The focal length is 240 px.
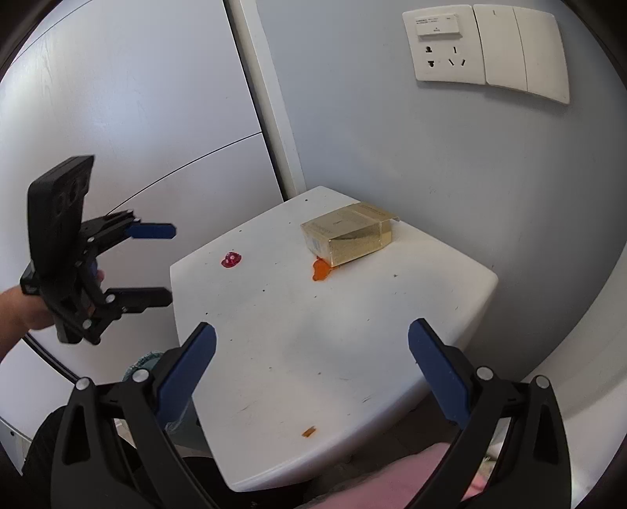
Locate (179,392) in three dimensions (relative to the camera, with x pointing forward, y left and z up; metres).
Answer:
(0.072, 0.048, -0.047)

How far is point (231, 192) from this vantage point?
20.16 inches

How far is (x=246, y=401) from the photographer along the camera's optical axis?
0.20 metres

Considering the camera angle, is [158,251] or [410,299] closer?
[410,299]

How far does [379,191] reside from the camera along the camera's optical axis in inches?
15.56

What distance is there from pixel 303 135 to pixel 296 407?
1.690ft

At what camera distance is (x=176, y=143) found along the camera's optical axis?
1.279ft

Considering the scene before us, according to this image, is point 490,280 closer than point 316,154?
Yes

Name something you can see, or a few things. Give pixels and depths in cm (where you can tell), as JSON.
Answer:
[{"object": "tiny orange crumb", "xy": [308, 432], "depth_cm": 16.6}, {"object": "teal liner", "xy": [145, 360]}, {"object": "small red wrapper", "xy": [231, 259], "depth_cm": 36.1}]

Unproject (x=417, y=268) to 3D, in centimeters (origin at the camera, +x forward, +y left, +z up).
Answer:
(26.5, -12.8, -0.1)

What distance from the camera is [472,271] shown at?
0.24 metres

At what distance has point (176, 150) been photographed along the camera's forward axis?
397 millimetres

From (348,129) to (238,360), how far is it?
39.5cm

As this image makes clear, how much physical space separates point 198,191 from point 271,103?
25.2cm

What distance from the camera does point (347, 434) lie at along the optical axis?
0.518 feet

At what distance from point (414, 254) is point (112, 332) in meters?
0.74

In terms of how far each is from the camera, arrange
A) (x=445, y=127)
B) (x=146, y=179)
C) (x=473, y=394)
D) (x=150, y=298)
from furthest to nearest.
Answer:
(x=146, y=179), (x=445, y=127), (x=150, y=298), (x=473, y=394)

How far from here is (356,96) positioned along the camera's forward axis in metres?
0.31
